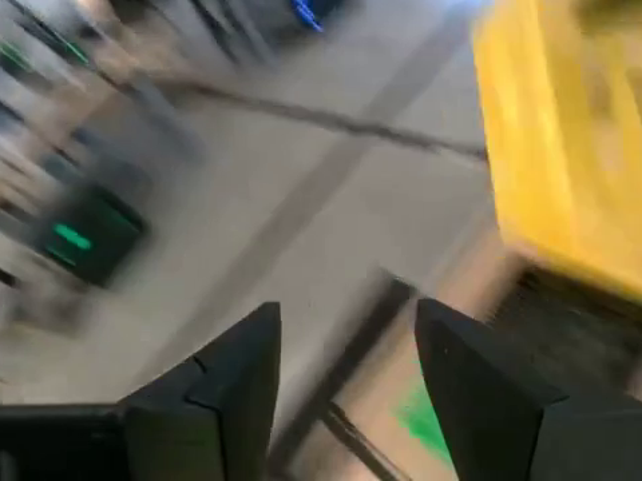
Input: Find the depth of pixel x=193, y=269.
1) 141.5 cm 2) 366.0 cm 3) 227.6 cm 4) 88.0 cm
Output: 3
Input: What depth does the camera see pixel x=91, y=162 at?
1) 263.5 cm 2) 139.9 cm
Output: 1
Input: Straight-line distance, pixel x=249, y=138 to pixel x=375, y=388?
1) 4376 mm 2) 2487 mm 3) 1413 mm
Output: 2
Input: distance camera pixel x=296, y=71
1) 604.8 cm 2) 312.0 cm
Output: 2
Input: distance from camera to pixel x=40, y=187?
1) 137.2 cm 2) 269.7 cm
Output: 2
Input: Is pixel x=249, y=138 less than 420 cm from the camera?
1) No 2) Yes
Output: 2
